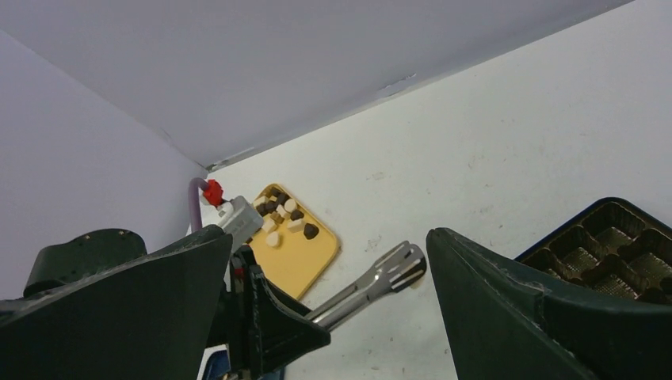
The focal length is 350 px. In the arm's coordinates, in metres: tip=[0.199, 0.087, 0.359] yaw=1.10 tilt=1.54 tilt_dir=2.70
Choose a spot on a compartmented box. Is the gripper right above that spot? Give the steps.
Compartmented box: pixel (605, 252)
Going straight down, the gripper lands at: (503, 367)
Offset right in the picture ≈ 0.140 m
Offset up in the picture ≈ 0.094 m
Picture right, in the arm's axes = (cos(yaw), sin(yaw)) = (cos(1.10), sin(1.10)) = (0.454, 0.891)
Picture up, in the arm's axes = (-sin(yaw), cos(yaw)) = (-0.891, 0.454)
Move = offset right × picture right + offset up × picture up = 0.140 × (0.454, 0.891) + 0.094 × (-0.891, 0.454) = (-0.020, 0.167) m
New position = tip + move = (0.199, 0.087) + (-0.020, 0.167) = (0.179, 0.254) m
Length of the move = √((-0.020)² + 0.167²) = 0.168 m
Lined up (within 0.02 m)? 0.168 ≥ 0.02, so no
